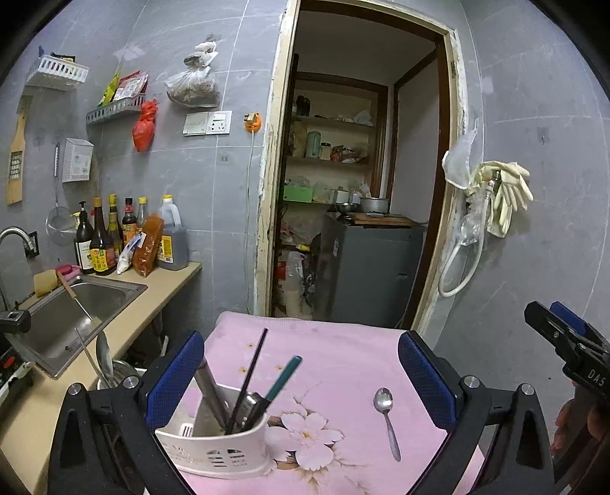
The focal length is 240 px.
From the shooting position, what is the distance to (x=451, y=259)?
26.66 inches

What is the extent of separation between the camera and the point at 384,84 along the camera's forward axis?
59.76 inches

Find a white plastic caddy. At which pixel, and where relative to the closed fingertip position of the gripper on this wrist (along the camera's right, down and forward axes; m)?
(214, 446), offset (-0.076, 0.123, 0.018)

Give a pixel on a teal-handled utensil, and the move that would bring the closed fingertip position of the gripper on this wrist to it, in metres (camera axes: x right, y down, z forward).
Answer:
[284,377], offset (-0.013, 0.056, 0.043)

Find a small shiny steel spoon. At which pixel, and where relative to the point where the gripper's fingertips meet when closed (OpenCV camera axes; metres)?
[386, 417], offset (0.134, 0.205, 0.163)

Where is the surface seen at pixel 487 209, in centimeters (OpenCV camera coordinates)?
(62.1, -18.5, 58.3)

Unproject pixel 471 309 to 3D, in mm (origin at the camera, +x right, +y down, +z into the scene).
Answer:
(669, 174, 731)

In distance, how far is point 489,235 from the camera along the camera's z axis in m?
0.652

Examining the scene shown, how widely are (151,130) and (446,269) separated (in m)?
1.122

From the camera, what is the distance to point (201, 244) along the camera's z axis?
2.538 ft

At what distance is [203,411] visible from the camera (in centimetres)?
18.5

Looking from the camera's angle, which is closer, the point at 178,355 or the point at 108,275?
the point at 178,355

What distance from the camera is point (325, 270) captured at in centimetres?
149.2

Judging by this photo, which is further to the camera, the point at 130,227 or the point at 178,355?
the point at 130,227

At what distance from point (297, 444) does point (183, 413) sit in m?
0.170

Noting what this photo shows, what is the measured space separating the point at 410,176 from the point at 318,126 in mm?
953

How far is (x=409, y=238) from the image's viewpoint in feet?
3.861

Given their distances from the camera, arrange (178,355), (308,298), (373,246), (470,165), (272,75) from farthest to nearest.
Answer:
(308,298), (373,246), (470,165), (272,75), (178,355)

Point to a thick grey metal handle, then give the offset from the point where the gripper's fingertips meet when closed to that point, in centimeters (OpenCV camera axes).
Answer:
[210, 392], offset (-8.6, 8.6, 5.5)

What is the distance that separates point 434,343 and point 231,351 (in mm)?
957

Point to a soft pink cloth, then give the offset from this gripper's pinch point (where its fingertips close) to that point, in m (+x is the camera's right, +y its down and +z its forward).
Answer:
(336, 350), offset (0.069, 0.135, 0.309)

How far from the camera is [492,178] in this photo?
21.77 inches
